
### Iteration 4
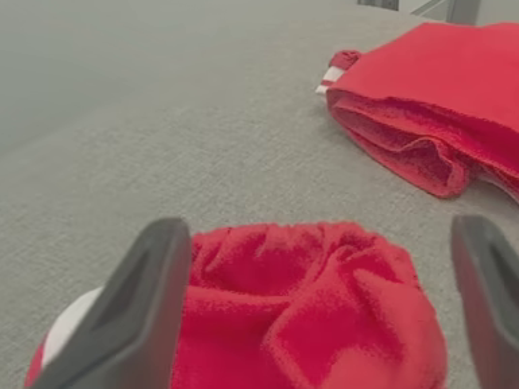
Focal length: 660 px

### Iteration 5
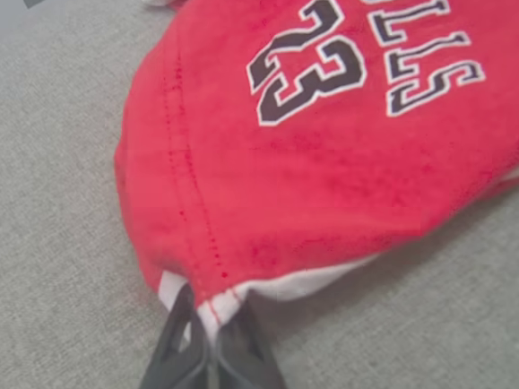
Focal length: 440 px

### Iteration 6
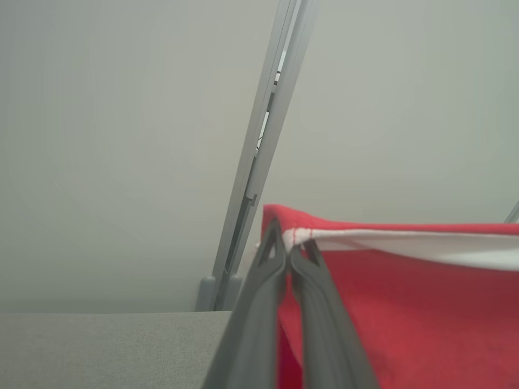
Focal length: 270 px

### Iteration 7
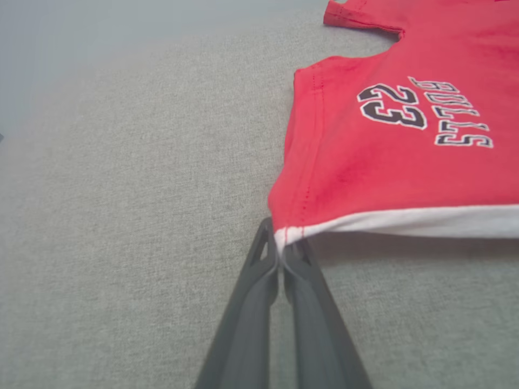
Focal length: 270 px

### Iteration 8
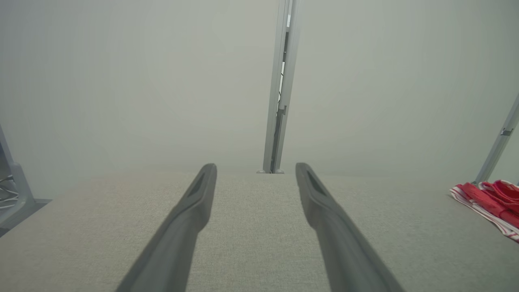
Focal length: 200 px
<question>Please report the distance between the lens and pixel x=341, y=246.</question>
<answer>61 mm or so.</answer>
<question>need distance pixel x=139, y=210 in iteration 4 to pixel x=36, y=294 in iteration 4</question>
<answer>64 mm or so.</answer>
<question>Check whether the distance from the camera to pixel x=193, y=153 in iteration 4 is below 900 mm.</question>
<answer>yes</answer>
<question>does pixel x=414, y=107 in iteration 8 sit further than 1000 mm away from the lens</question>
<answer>no</answer>
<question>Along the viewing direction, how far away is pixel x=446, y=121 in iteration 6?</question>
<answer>Close to 619 mm.</answer>
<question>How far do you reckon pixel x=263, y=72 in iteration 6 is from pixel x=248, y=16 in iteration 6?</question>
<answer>It comes to 92 mm.</answer>
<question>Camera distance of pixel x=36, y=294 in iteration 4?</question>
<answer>Its depth is about 274 mm.</answer>
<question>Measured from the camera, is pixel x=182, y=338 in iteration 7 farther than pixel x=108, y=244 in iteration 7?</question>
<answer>no</answer>
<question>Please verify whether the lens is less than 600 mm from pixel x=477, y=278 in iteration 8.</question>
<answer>yes</answer>
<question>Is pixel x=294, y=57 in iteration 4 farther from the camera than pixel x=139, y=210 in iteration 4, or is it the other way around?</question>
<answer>Pixel x=294, y=57 in iteration 4 is the more distant one.</answer>
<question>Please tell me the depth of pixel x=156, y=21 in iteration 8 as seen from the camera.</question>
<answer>577 mm, roughly.</answer>
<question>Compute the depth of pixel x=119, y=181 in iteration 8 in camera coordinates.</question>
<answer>Approximately 414 mm.</answer>
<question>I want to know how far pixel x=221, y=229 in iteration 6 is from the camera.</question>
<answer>Depth: 619 mm.</answer>
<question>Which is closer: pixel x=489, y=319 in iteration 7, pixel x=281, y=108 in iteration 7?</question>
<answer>Pixel x=489, y=319 in iteration 7 is in front.</answer>
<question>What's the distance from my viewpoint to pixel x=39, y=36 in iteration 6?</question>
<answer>About 444 mm.</answer>
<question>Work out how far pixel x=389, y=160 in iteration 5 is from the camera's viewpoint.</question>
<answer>Estimated at 115 mm.</answer>
